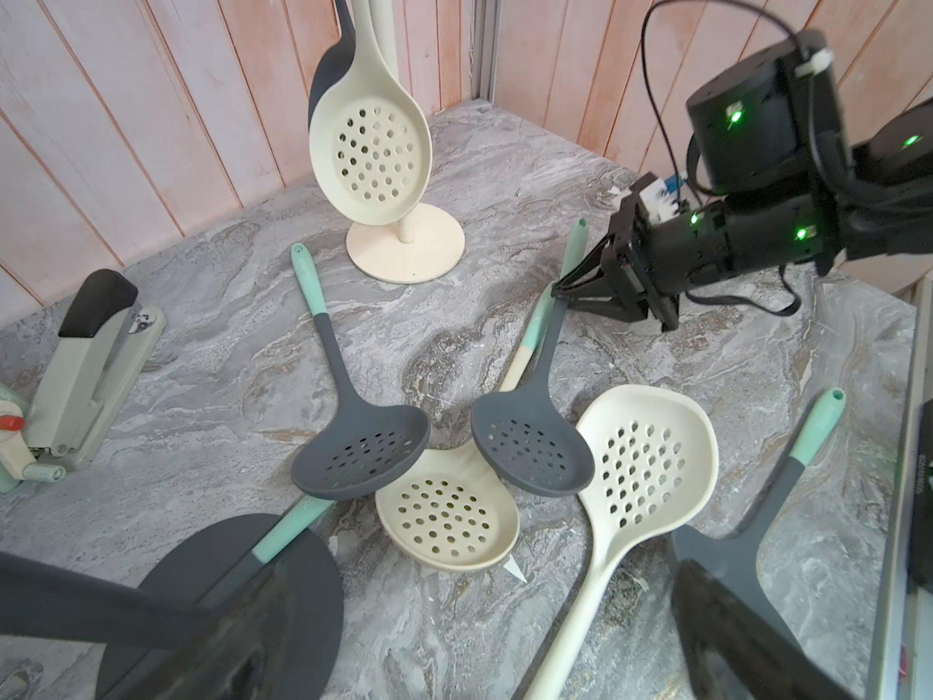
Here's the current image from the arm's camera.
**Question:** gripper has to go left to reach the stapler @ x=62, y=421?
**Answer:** Yes.

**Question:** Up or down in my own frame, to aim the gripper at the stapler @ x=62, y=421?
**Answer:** Down.

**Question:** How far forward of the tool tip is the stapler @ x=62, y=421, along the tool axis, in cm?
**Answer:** 17.1 centimetres.

